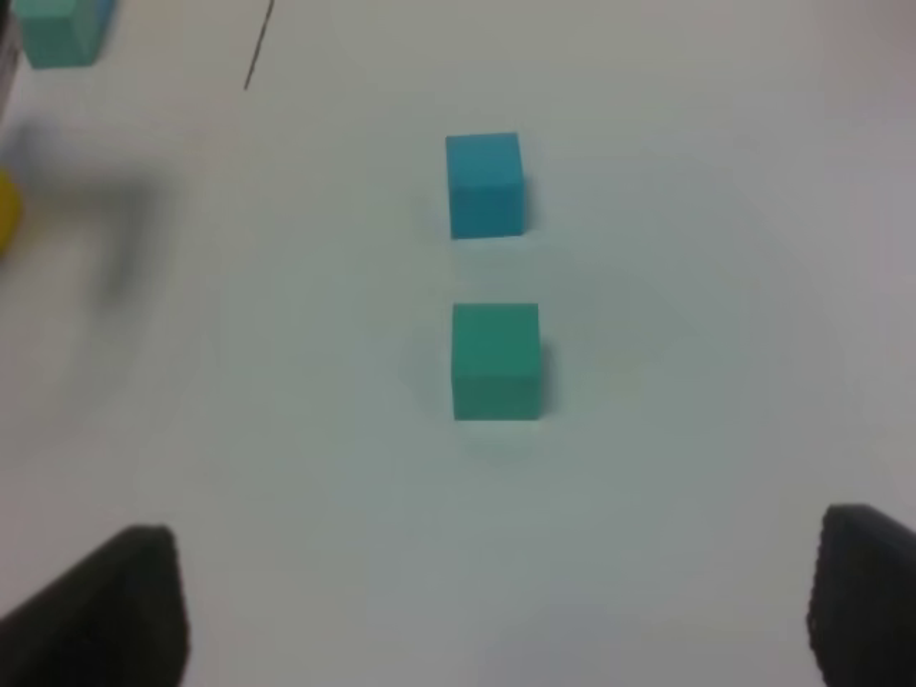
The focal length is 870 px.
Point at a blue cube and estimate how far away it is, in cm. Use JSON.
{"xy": [485, 183], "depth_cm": 45.6}
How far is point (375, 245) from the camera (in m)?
0.484
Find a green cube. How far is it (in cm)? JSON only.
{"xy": [497, 359], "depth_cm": 39.0}
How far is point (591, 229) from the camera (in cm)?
49.1
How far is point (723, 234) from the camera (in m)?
0.488
